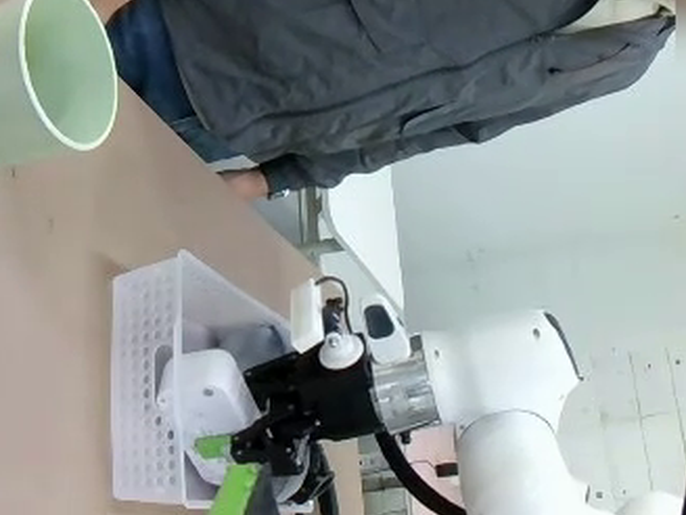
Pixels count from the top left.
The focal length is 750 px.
### Tell me the distance from the viewpoint to the spot at (72, 199). Answer in a sentence.
The camera's distance to the spot at (72, 199) comes out to 0.61 metres.

### Estimate the distance that separates the spot at (601, 181) and the spot at (684, 421). Answer in a sentence.
From the spot at (601, 181) to the spot at (684, 421) it is 1.26 metres.

### Camera-to-spot at (684, 421) range? Answer in a sentence.
The spot at (684, 421) has a depth from the camera of 3.35 metres.

